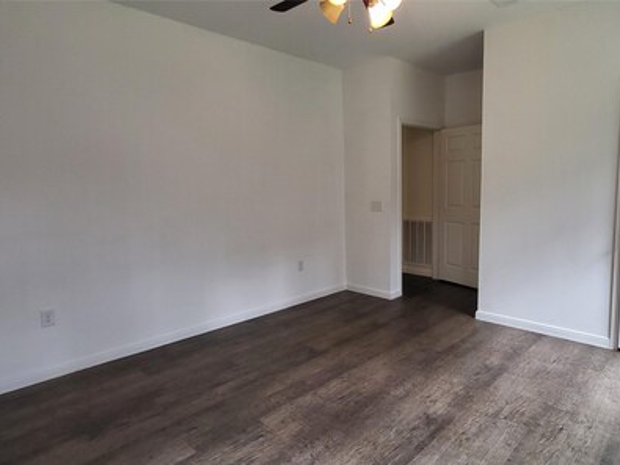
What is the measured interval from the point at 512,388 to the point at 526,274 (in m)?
1.20

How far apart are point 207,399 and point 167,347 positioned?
1048mm

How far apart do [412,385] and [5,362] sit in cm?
261

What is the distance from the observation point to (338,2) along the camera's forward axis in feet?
6.41

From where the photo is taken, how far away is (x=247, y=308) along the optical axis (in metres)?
4.11

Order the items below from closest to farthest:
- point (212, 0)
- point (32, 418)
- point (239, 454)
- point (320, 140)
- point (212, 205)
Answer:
point (239, 454) → point (32, 418) → point (212, 0) → point (212, 205) → point (320, 140)

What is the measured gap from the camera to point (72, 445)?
2.30 metres

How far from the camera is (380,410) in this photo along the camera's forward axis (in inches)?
91.2

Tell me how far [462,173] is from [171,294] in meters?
3.41

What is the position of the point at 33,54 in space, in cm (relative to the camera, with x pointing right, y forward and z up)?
(-172, 292, 113)

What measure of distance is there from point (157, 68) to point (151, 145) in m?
0.60

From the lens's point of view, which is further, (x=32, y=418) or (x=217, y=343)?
(x=217, y=343)

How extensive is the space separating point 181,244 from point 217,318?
77 centimetres

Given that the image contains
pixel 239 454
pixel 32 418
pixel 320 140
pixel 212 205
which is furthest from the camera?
pixel 320 140

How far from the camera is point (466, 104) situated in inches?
184

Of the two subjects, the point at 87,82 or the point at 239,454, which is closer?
the point at 239,454

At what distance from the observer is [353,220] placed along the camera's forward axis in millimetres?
4779

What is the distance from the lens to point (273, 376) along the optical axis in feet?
9.44

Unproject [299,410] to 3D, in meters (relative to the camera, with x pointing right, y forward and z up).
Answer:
(-0.04, 2.42, -1.04)

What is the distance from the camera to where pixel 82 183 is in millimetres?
3154

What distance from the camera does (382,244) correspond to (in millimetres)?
4471

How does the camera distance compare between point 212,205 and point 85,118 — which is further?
point 212,205

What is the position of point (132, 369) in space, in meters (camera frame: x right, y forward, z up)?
(-1.23, 3.17, -0.99)
